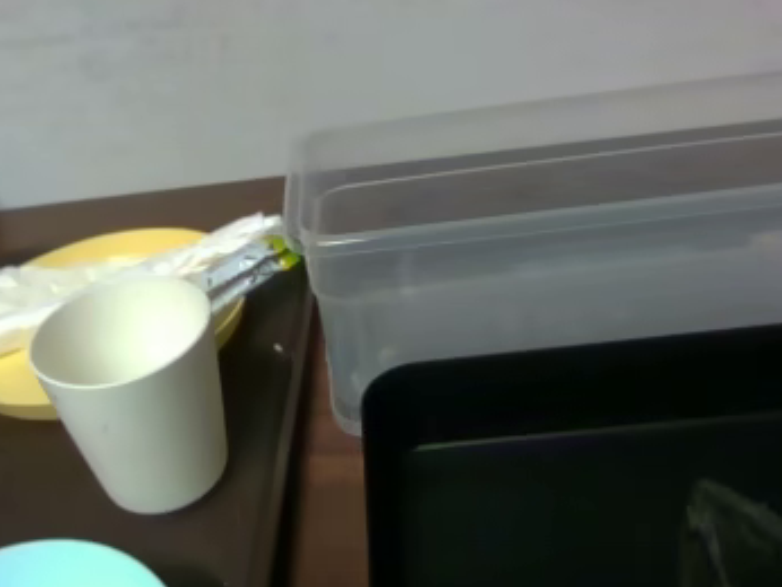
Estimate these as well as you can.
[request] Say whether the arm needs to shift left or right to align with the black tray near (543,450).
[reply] right
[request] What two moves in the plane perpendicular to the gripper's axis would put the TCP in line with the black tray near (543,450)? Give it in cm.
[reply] right: 10.3 cm, down: 12.9 cm
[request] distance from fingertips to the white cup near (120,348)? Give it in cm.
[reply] 24.9 cm
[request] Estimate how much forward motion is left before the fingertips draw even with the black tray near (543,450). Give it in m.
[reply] 0.186 m
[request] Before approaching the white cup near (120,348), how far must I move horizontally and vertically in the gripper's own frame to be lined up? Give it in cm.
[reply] left: 8.3 cm, down: 9.5 cm
